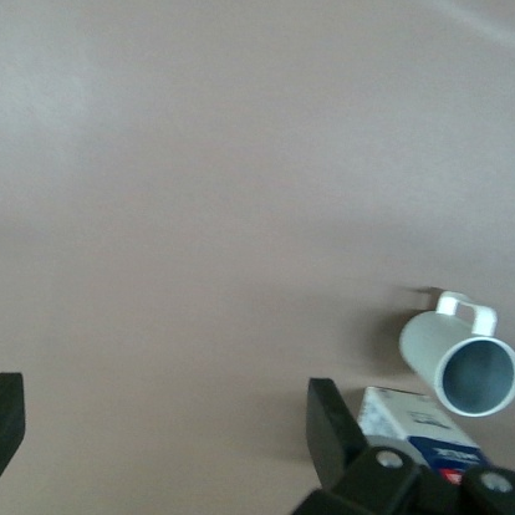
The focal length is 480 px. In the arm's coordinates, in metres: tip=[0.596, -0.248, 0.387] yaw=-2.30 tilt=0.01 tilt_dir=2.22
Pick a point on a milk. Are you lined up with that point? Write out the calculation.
Milk: at (423, 428)
Where the gripper would land: (189, 242)
Offset right in the image ≈ 0.239 m
Offset up in the image ≈ -0.187 m
Image right, in the arm's axes = (cos(yaw), sin(yaw)) = (cos(-2.30), sin(-2.30)) = (-0.666, -0.746)
Image up, in the arm's axes = (-sin(yaw), cos(yaw)) = (0.746, -0.666)
Move = offset right × image right + offset up × image up = 0.239 × (-0.666, -0.746) + (-0.187) × (0.746, -0.666) = (-0.299, -0.054) m
Target = tip + move = (0.596, -0.248) + (-0.299, -0.054) = (0.297, -0.302) m
Distance to move = √((-0.299)² + (-0.054)²) = 0.304 m
Lined up (within 0.02 m)? 0.304 ≥ 0.02, so no
